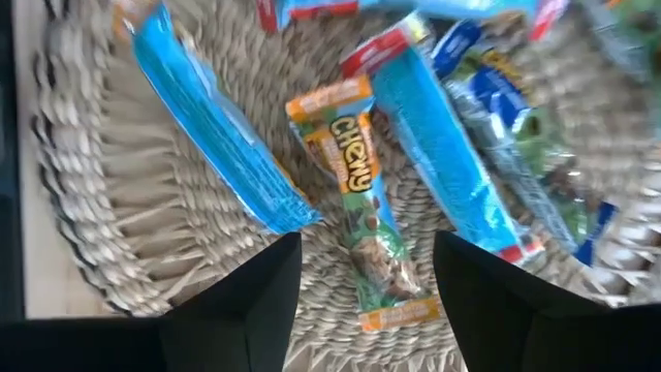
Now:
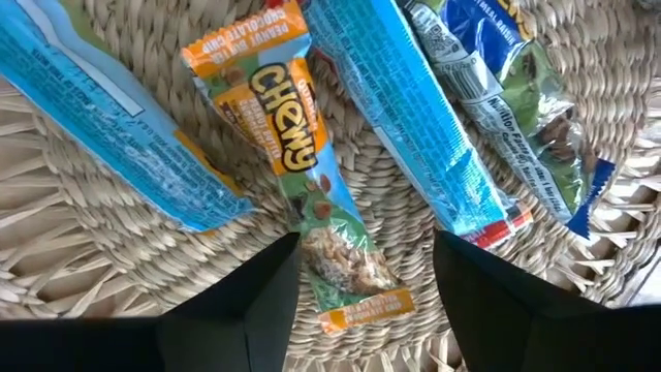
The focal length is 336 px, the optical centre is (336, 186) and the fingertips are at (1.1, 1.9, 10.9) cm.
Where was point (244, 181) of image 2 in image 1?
[312, 198]
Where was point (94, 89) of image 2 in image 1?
[230, 127]
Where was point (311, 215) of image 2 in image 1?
[364, 226]
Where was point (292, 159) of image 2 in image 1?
[355, 183]
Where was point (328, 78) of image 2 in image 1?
[382, 126]
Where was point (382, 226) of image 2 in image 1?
[416, 245]
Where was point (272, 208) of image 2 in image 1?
[330, 223]
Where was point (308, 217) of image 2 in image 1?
[361, 227]
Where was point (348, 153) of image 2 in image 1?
[393, 183]
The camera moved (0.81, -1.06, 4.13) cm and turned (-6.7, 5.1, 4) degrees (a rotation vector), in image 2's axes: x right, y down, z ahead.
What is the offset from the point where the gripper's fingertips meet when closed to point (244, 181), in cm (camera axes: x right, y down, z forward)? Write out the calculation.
In image 1: (312, 198)
Lens distortion: small
Without the rotation = (312, 198) rotated by (6.7, -5.1, -4) degrees = (281, 161)
Shift in x = 281 - 244 = 37 px
Pixels from centre = 281 - 336 = -55 px
Depth = (focal length * move right - pixels from centre * move ahead) / shift = (336 * 0.81 - (-55) * 4.13) / 37 = (272.16 - (-227.15)) / 37 = 499.31 / 37 = 13.5 cm
Right of the camera = (x - centre x) * depth / focal length = (244 - 336) * 13.5 / 336 = -3.7 cm
Down from the camera = (y - centre y) * depth / focal length = (181 - 186) * 13.5 / 336 = -0.2 cm
From the fingertips = (right, down, depth) - fingertips = (-3.7, -0.2, 13.5) - (1.1, 1.9, 10.9) = (-4.8, -2.1, 2.6) cm
Between the fingers? no
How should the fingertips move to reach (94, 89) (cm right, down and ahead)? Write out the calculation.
In image 1: (230, 127)
Lens distortion: small
Without the rotation = (230, 127) rotated by (6.7, -5.1, -4) degrees = (187, 92)
Shift in x = 187 - 94 = 93 px
Pixels from centre = 187 - 336 = -149 px
Depth = (focal length * move right - pixels from centre * move ahead) / shift = (336 * 0.81 - (-149) * 4.13) / 93 = (272.16 - (-615.37)) / 93 = 887.53 / 93 = 9.5 cm
Right of the camera = (x - centre x) * depth / focal length = (94 - 336) * 9.5 / 336 = -6.8 cm
Down from the camera = (y - centre y) * depth / focal length = (89 - 186) * 9.5 / 336 = -2.7 cm
From the fingertips = (right, down, depth) - fingertips = (-6.8, -2.7, 9.5) - (1.1, 1.9, 10.9) = (-7.9, -4.6, -1.4) cm
Between the fingers? no
